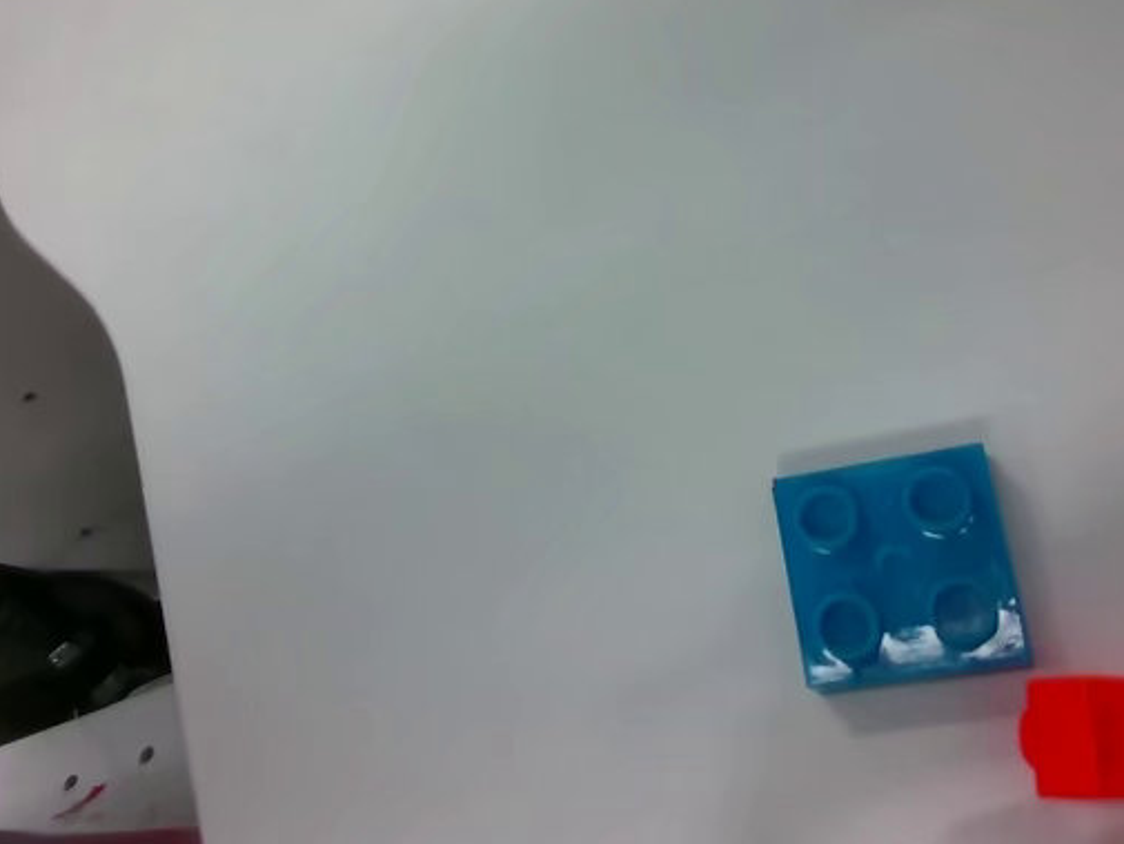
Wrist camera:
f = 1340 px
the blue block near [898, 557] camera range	7.7 in
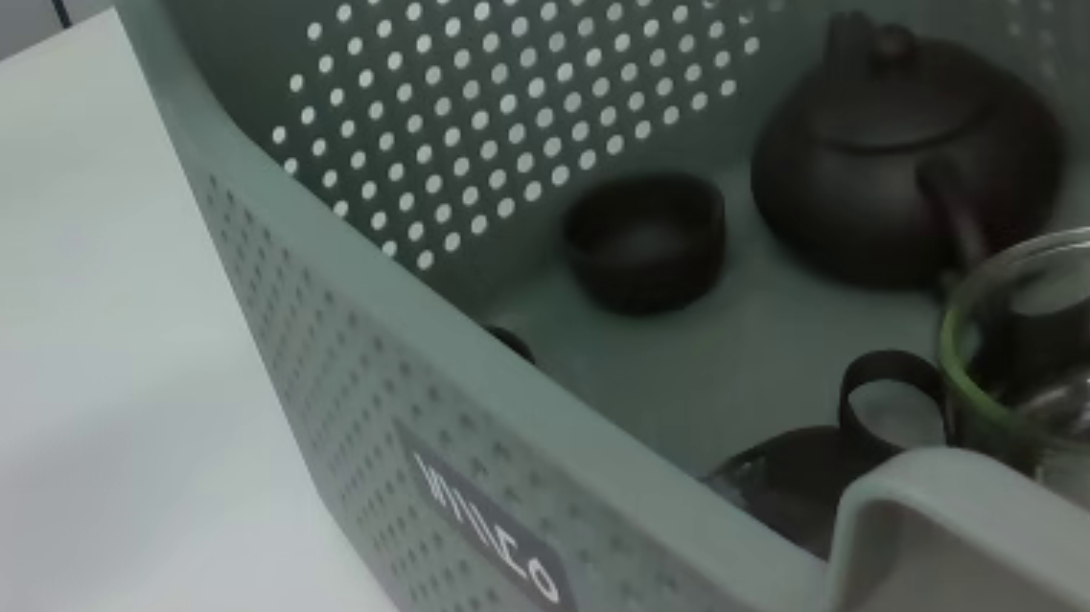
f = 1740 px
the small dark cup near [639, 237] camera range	20.1 in
